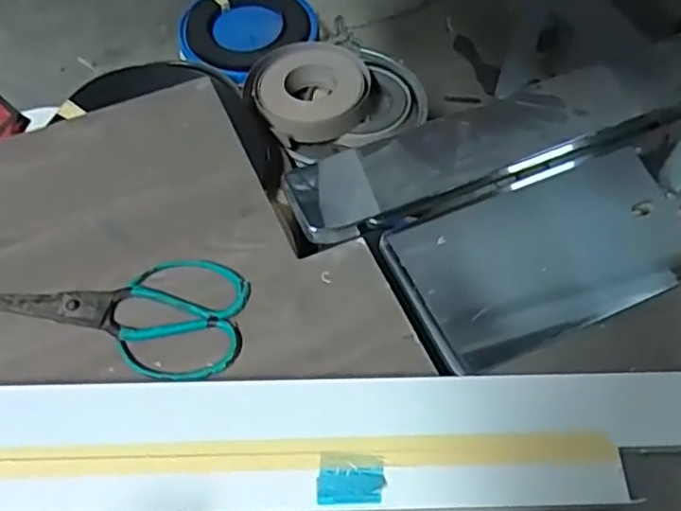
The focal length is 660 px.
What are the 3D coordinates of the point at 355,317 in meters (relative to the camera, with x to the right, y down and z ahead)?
(0.011, 0.046, 0.496)

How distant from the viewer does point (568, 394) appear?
450 millimetres

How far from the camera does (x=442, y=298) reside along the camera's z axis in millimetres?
757

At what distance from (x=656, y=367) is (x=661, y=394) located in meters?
0.02

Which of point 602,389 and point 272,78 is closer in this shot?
point 602,389

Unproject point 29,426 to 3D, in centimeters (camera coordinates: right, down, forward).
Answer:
(-21.4, 11.7, 45.5)

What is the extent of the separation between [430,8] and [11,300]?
184.4 centimetres

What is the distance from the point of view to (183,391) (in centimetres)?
44.2

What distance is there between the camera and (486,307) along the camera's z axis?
2.548 feet

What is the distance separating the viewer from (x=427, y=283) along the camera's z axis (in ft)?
2.42

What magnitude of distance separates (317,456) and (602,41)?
107.7cm

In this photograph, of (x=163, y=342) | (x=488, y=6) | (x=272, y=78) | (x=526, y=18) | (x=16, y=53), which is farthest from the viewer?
(x=488, y=6)

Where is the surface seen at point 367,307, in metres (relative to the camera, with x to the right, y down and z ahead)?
(0.020, 0.039, 0.498)

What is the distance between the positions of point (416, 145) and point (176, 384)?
270mm

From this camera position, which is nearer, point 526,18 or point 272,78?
point 272,78

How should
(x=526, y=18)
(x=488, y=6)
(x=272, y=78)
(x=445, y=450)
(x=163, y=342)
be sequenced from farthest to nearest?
(x=488, y=6)
(x=526, y=18)
(x=272, y=78)
(x=163, y=342)
(x=445, y=450)

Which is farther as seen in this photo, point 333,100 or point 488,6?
point 488,6

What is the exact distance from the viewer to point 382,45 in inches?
72.57

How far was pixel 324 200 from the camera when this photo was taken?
1.711 feet

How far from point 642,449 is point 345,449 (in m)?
0.20

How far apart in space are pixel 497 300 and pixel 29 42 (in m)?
1.65

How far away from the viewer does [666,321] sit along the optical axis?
19.37 inches

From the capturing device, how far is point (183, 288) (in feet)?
1.64
